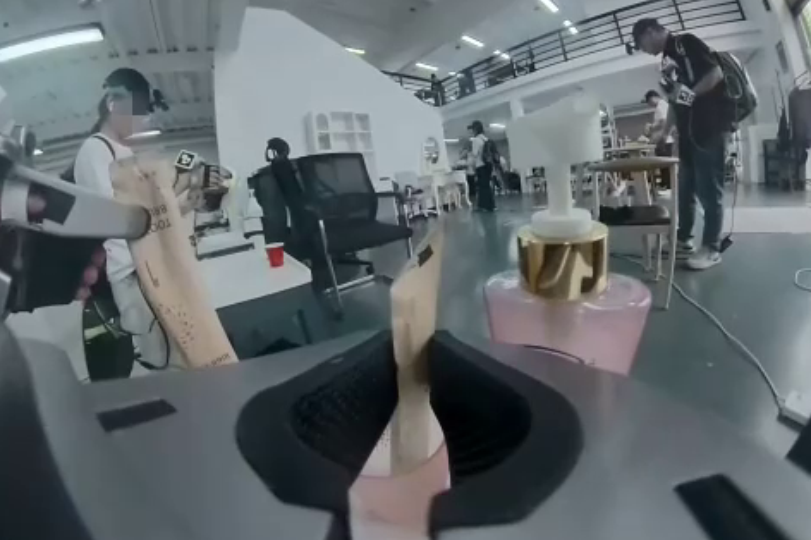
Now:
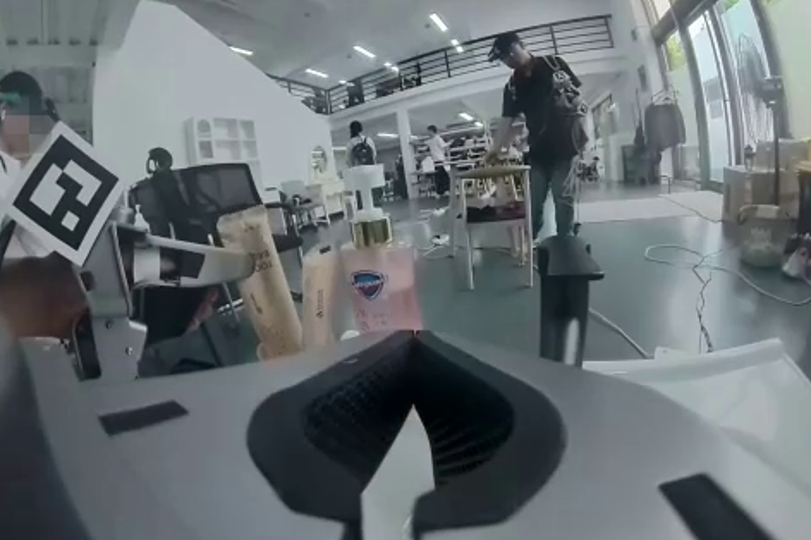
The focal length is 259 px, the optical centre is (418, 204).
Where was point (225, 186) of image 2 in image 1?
[341, 175]
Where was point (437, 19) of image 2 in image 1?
[546, 0]
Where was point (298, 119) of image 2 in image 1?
[410, 111]
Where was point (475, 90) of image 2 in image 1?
[592, 74]
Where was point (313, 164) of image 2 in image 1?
[426, 155]
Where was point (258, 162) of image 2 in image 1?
[373, 153]
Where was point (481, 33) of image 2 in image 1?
[596, 11]
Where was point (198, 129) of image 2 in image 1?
[316, 123]
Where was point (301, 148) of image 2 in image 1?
[414, 140]
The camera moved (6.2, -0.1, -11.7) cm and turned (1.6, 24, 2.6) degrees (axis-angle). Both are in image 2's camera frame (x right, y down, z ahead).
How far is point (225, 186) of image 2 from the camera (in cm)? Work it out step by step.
In image 1: (341, 175)
Lens distortion: too large to triangulate
Depth ~ 151.0 cm
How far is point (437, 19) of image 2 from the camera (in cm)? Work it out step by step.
In image 1: (546, 0)
Lens distortion: too large to triangulate
Depth ~ 611.3 cm
